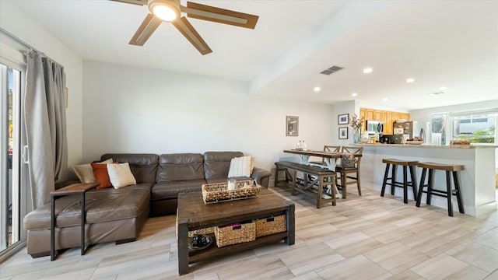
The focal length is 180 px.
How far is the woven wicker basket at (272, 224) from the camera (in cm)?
190.1
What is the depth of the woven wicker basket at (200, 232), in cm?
178.3
